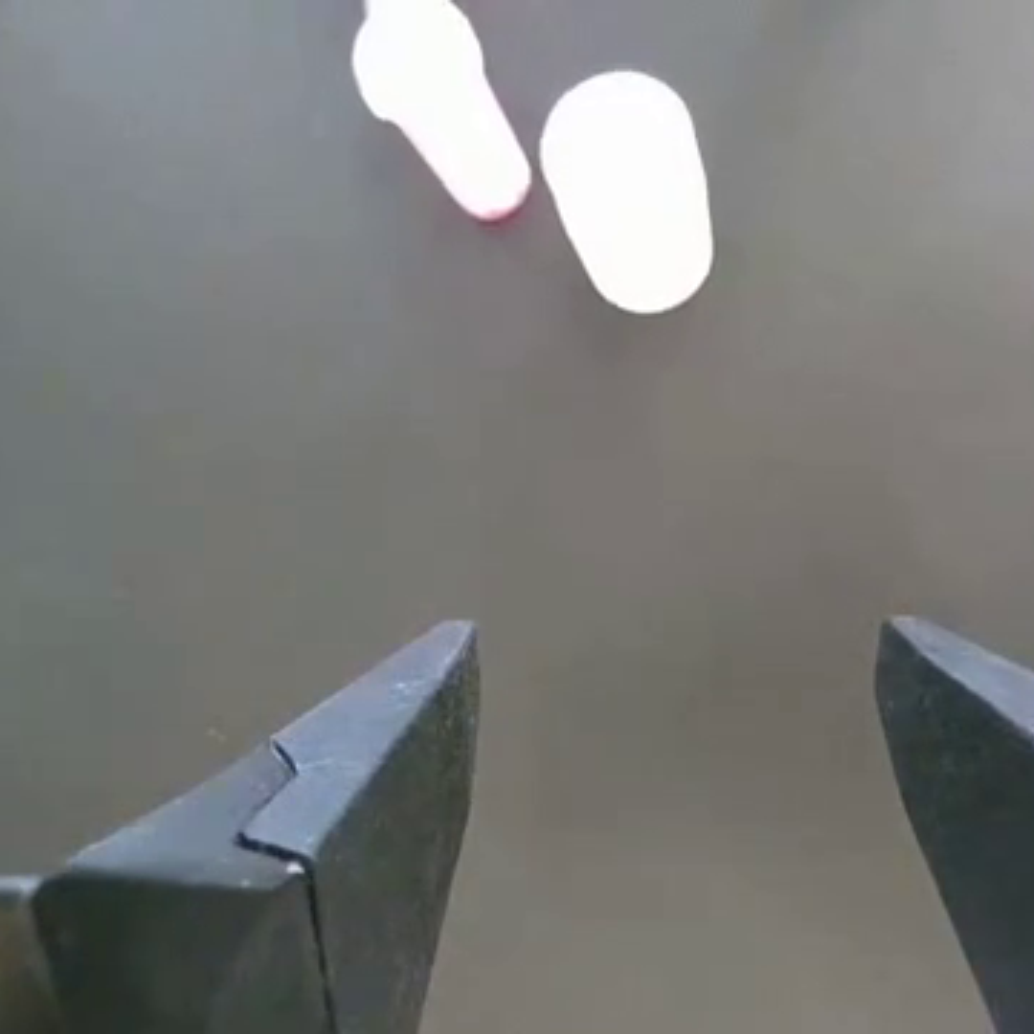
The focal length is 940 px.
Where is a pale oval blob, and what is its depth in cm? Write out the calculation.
Position in the image: (621, 145)
Edges: (558, 210), (706, 175)
Apparent span = sqrt((706 - 558)**2 + (210 - 175)**2) = 152 px
Actual span ~ 3.3 cm
Depth = focal length * actual span / apparent span = 940 * 3.3 / 152 = 20.4 cm
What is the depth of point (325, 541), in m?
0.252
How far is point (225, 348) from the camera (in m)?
0.264
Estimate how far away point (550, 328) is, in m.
0.250
